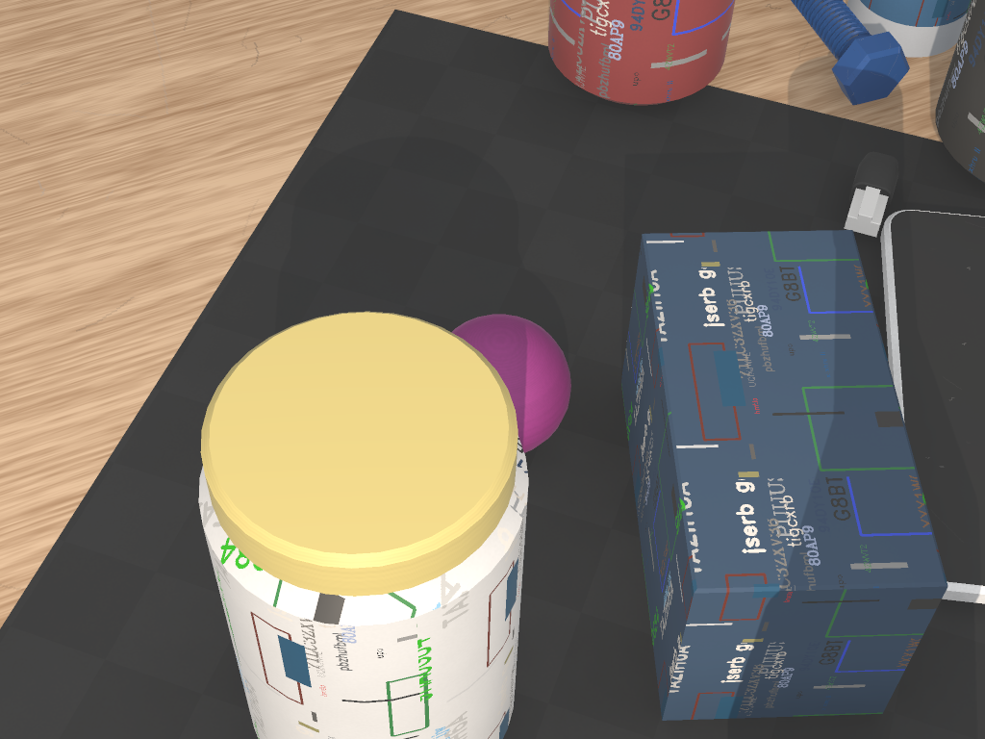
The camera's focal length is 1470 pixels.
Operator: Report the depth value at the jar at <367, 530>.
Robot: About 292 millimetres.
Operator: Work out how far the box at <771, 479> is from the camera's viewpoint.
Robot: About 368 millimetres.
Operator: What distance is the spot at pixel <641, 381> from the camera at?
Robot: About 430 millimetres.
Operator: What's the camera depth reading for the spot at pixel <175, 648>?
Robot: About 415 millimetres.
Operator: Going by depth from the camera, is the spot at pixel <430, 430> the nearer one relative to the spot at pixel <833, 421>? (yes/no)
Robot: Yes.
